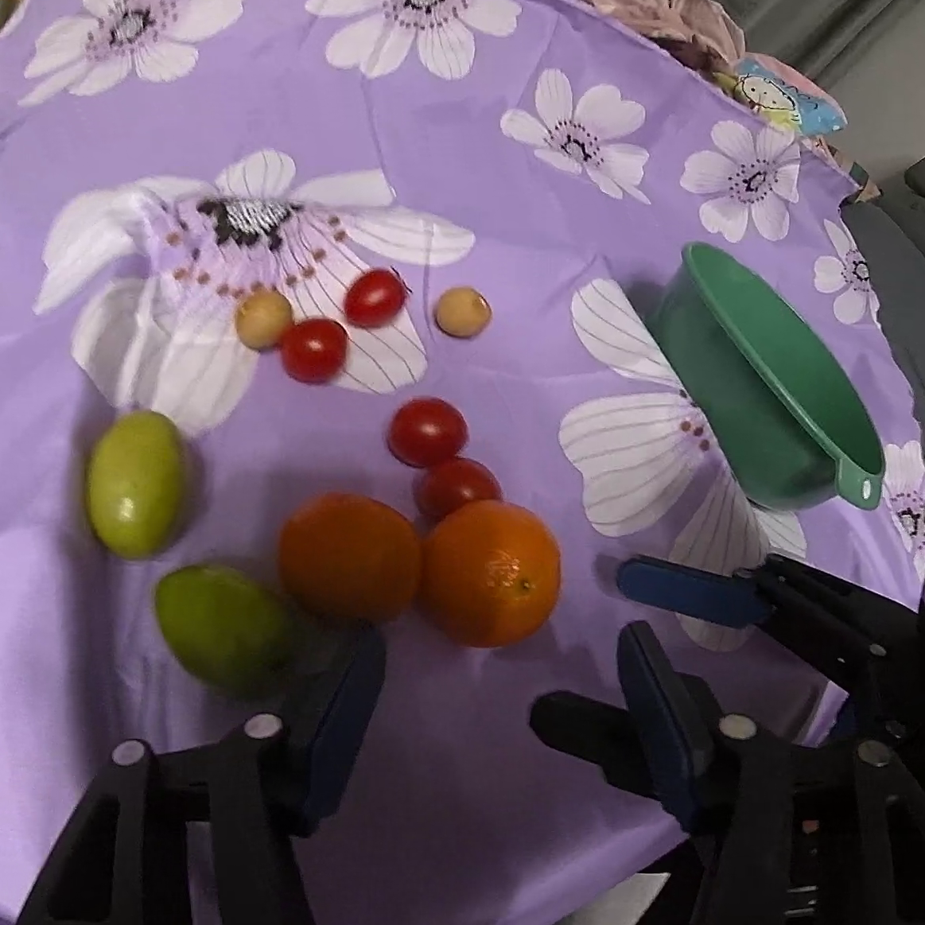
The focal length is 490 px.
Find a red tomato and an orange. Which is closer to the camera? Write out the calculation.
Red tomato: at (425, 431), depth ≈ 17.4 cm
Orange: at (491, 560), depth ≈ 13.7 cm
Compare the depths: 13.7 < 17.4
Answer: orange
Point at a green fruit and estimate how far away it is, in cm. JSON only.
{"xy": [138, 460], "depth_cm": 10.9}
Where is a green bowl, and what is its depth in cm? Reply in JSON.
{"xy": [787, 417], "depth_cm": 21.4}
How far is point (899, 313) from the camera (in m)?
0.613
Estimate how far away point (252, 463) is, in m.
0.157
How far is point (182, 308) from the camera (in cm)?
16.5
